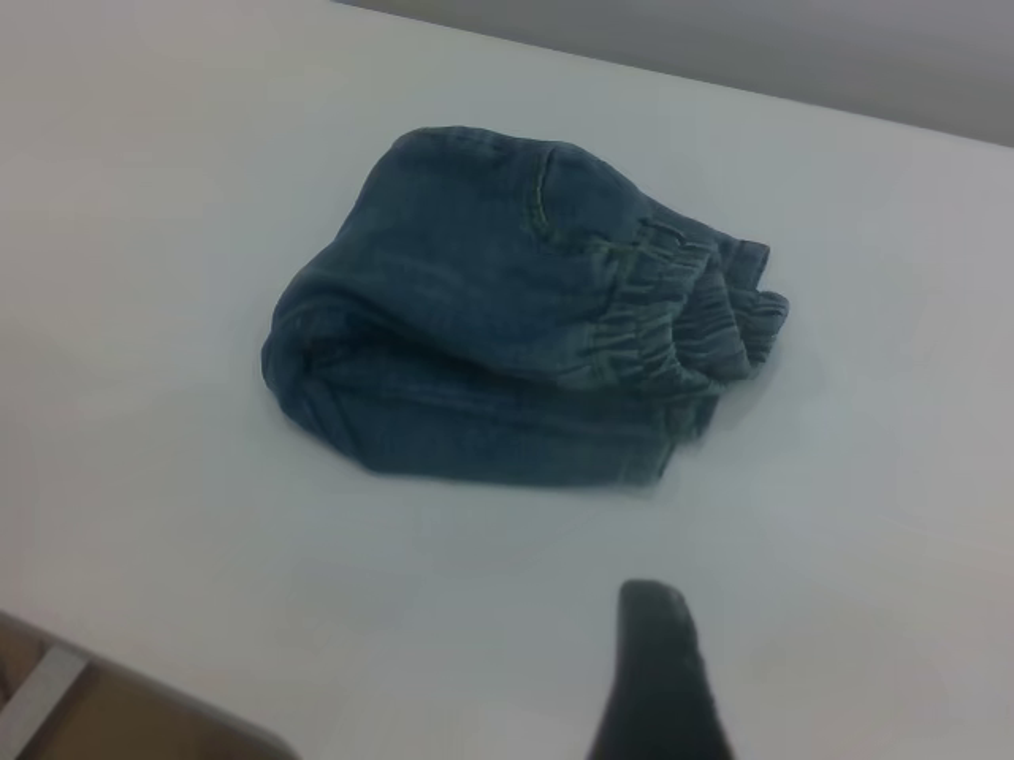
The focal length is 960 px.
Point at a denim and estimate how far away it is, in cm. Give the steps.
Location: (509, 317)
Endpoints: (336, 236), (704, 428)
Apparent size = √((704 − 336)² + (428 − 236)²) = 415 px
Physical size ≈ 24.1 cm
Depth = focal length × physical size / apparent size = 960 × 24.1 / 415 = 55.7 cm
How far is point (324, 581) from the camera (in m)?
0.48
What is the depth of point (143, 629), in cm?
45.6
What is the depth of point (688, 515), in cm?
50.4
